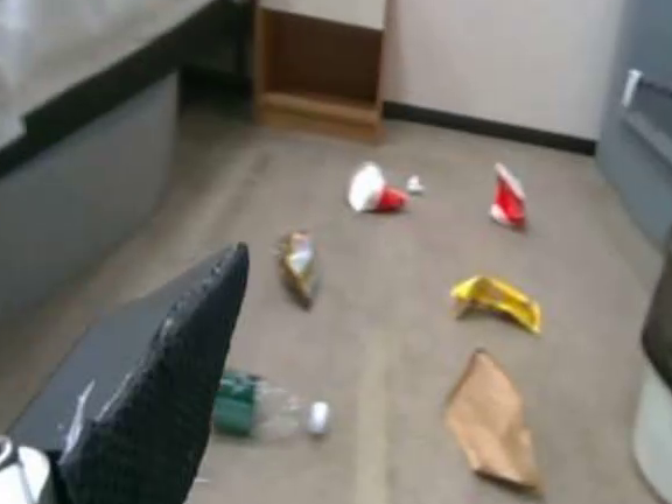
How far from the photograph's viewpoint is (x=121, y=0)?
925 mm

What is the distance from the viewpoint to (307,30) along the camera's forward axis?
185.7cm

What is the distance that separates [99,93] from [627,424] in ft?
3.054

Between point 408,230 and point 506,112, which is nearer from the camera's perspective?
point 408,230

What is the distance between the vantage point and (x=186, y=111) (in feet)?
5.756

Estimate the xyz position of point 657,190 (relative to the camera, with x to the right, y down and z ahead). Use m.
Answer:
(0.843, -0.121, 1.395)

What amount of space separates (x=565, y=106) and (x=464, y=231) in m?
0.887

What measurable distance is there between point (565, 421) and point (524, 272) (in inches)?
16.41

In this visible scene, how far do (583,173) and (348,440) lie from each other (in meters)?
1.396

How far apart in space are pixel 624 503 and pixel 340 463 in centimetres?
36.7

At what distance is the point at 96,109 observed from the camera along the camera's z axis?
1.005 m

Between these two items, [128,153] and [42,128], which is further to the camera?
[128,153]

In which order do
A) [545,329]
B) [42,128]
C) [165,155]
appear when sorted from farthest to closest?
[165,155]
[545,329]
[42,128]

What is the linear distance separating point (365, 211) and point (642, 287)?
64.3 centimetres

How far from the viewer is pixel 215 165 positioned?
1447 mm

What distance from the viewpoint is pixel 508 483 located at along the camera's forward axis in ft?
2.317

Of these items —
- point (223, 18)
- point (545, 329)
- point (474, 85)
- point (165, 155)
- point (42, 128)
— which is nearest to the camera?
point (42, 128)

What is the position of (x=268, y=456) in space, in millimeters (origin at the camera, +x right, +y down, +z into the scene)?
(-78, 188, 714)

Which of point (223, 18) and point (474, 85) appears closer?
point (223, 18)

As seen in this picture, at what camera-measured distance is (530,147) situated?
1961mm

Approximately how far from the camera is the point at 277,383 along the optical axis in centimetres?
82.6

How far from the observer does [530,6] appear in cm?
184.4

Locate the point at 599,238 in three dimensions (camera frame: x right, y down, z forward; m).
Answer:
(0.677, -0.025, 1.391)
